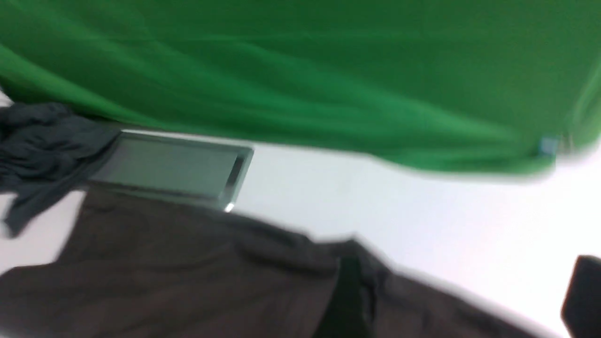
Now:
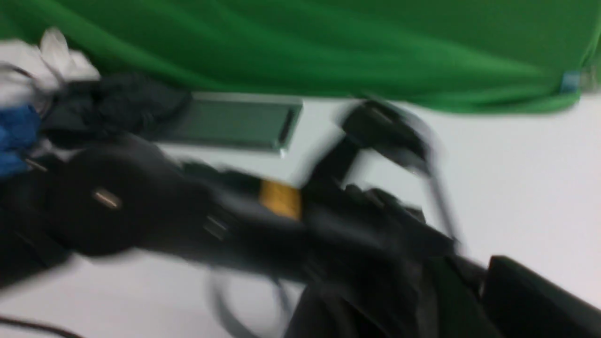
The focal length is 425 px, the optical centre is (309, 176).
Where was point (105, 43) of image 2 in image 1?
[17, 69]
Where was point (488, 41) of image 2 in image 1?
[461, 100]
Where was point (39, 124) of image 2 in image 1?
out of view
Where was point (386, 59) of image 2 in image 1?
[347, 109]
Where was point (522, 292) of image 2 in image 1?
on the gripper
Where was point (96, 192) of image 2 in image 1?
out of view
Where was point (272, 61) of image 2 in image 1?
[218, 102]
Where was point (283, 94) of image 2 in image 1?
[231, 136]
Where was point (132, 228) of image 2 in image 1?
out of view
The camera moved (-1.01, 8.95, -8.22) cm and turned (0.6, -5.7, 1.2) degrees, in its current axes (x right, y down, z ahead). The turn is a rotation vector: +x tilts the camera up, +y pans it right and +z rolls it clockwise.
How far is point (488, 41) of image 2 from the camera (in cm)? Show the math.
Same point in image 1: (461, 100)
Lens distortion: small
Without the rotation = (461, 100) rotated by (-0.6, 5.7, -1.2) degrees = (509, 98)
Shift in y = 98 - 41 = 57 px
Pixels from centre = 98 - 176 = -78 px
Depth = (focal length * move down - pixels from centre * move ahead) / shift = (425 * 8.95 - (-78) * (-8.22)) / 57 = (3803.75 - 641.16) / 57 = 3162.59 / 57 = 55.5 cm
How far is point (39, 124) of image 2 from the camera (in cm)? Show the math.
Same point in image 1: out of view, so can't triangulate
Estimated depth ≈ 73.6 cm
